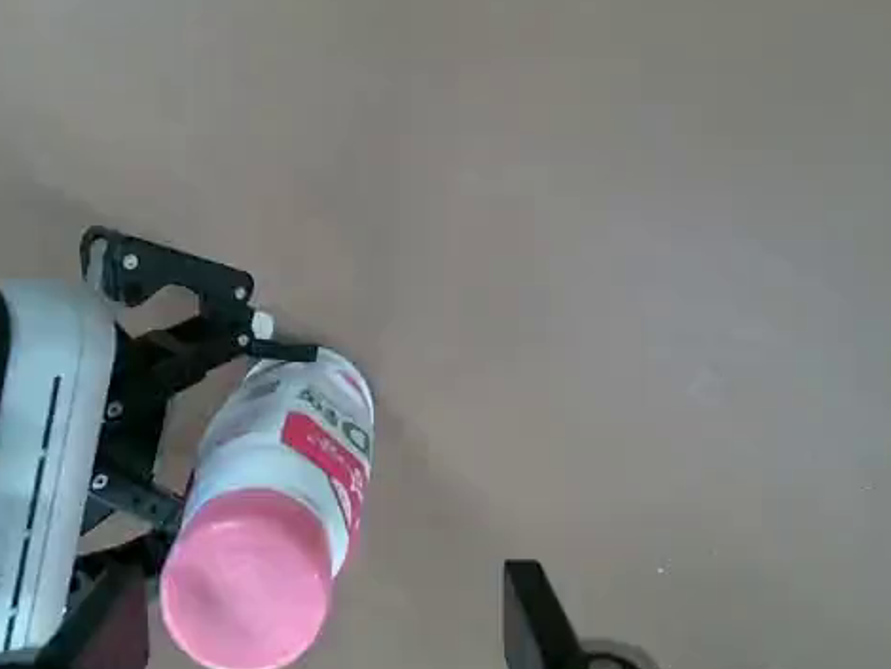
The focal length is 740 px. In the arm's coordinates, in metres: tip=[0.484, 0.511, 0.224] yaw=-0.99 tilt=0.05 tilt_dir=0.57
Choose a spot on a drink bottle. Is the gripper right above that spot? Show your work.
Drink bottle: at (302, 448)
Going straight down, the gripper lands at: (335, 541)
Gap right in the picture ≈ -0.011 m
Gap up in the picture ≈ 0.016 m
Picture right, in the arm's axes = (cos(yaw), sin(yaw)) = (cos(-0.99), sin(-0.99)) = (0.549, -0.836)
Picture up, in the arm's axes = (-sin(yaw), cos(yaw)) = (0.836, 0.549)
Move = gap right * picture right + gap up * picture up = -0.011 * (0.549, -0.836) + 0.016 * (0.836, 0.549) = (0.007, 0.018) m
Target = tip + move = (0.484, 0.511) + (0.007, 0.018) = (0.491, 0.529) m
Distance to move = sqrt(0.007^2 + 0.018^2) = 0.019 m
Lined up (within 0.02 m)? 0.019 < 0.02, so yes
